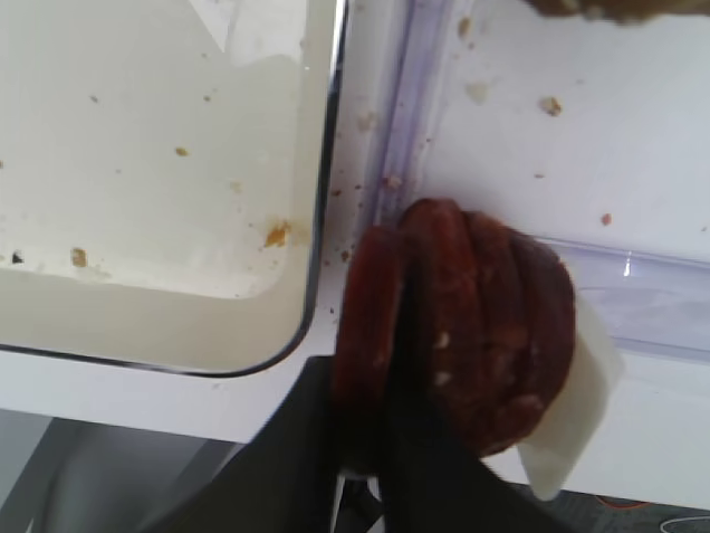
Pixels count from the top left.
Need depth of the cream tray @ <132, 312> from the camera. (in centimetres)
16.9 centimetres or so.
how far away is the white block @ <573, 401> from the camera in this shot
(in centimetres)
The white block @ <573, 401> sits about 11.5 centimetres away.
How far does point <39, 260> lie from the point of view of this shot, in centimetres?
17.0 centimetres from the camera.
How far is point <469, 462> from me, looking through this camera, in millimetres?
79 millimetres from the camera.
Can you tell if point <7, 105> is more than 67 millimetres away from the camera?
Yes.
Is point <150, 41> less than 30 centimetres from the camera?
Yes.
